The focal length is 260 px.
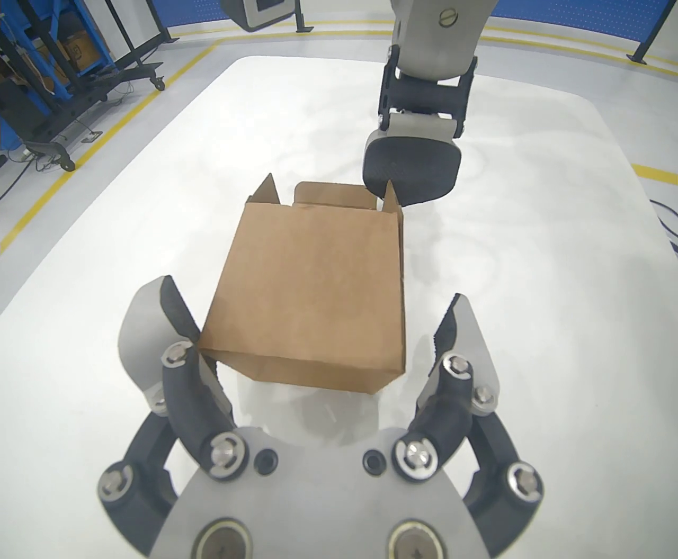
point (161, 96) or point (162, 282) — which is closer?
point (162, 282)

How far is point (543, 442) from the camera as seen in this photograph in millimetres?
143

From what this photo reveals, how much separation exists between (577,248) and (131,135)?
2204mm

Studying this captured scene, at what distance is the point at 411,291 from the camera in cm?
19.8

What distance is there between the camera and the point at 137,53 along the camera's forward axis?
2.31 m

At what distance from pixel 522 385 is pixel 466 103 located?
178 mm

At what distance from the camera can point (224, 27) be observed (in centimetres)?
243.1

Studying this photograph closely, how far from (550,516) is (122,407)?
268 mm

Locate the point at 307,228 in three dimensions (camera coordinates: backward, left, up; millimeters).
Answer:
(-122, 8, 27)

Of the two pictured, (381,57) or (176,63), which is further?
(176,63)

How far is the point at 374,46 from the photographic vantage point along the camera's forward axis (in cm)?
198.3

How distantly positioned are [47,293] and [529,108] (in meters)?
0.61

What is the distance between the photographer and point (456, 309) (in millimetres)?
108

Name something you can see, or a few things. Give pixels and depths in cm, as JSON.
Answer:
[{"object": "carton", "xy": [318, 239], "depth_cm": 11.9}]

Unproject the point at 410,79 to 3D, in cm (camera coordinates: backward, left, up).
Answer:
(-13.5, -4.8, 11.4)

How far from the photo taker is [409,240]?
223 millimetres

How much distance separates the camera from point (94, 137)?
1.61 meters

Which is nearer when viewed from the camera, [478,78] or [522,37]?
[478,78]
